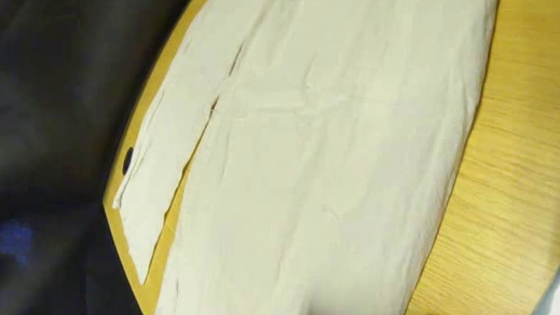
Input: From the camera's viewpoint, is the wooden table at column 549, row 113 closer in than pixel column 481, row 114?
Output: Yes
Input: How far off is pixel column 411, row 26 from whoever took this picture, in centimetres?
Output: 16.8 cm
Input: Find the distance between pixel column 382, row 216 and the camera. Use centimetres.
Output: 15.0 cm
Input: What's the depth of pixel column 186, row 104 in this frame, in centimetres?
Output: 40.6 cm
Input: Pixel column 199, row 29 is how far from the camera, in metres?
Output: 0.490 m
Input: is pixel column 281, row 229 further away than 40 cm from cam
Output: No
